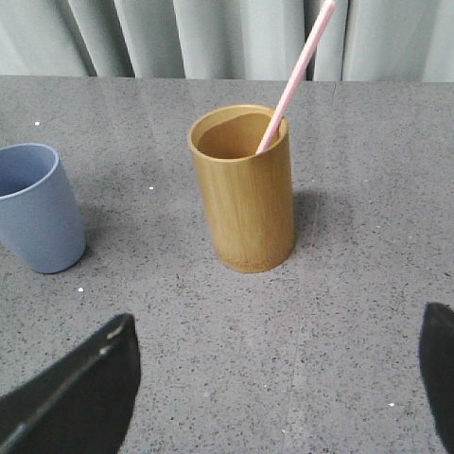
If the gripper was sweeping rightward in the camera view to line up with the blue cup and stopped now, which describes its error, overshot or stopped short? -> overshot
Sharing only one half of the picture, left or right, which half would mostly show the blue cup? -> left
